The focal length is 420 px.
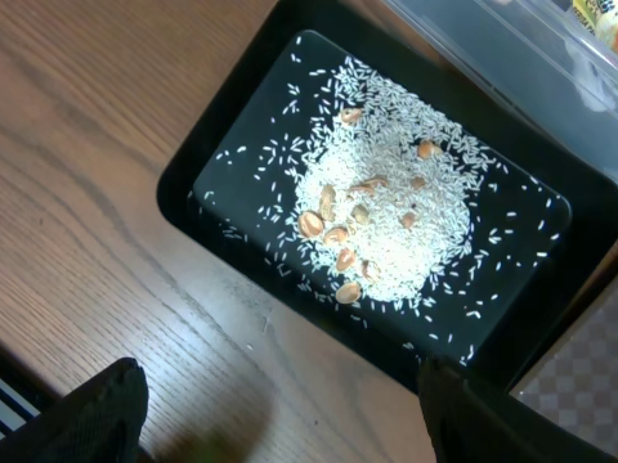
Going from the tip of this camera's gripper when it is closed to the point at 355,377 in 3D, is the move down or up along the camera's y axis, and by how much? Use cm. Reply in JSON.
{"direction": "down", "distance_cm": 7.9}

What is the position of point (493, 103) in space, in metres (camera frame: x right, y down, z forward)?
(0.125, -0.087, 0.293)

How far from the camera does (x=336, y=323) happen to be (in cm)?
31.9

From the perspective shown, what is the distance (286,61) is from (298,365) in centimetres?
23.4

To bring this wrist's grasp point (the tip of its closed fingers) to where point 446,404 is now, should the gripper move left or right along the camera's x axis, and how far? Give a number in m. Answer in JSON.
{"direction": "right", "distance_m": 0.033}

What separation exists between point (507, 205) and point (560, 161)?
4.4cm

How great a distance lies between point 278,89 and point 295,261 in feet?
0.432

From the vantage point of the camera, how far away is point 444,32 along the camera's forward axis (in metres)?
0.308

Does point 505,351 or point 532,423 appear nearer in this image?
point 532,423

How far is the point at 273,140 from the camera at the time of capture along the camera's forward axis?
0.317 m

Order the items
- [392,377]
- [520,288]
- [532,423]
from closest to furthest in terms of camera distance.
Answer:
[532,423] < [392,377] < [520,288]

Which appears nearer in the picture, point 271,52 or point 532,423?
point 532,423

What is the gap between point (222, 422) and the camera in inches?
12.80

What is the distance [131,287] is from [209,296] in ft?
0.205

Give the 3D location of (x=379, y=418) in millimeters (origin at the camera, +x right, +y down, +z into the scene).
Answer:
(53, 145, 326)

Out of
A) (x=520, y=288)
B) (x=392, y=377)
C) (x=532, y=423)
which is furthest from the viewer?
(x=520, y=288)

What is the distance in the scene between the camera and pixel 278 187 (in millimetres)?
317

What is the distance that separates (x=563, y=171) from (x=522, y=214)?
0.039 meters

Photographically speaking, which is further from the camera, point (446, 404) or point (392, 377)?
point (392, 377)

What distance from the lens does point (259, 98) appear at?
0.316m

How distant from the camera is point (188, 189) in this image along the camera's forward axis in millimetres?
313

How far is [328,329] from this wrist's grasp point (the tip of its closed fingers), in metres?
0.219

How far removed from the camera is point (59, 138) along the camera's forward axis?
31.7 cm

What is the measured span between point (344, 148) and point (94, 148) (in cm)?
19.6

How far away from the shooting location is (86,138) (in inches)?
12.51

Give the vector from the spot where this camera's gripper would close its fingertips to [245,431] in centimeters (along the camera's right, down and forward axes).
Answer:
(-4.2, 12.4, 23.0)

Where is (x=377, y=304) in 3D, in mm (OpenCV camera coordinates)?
(51, 55, 319)
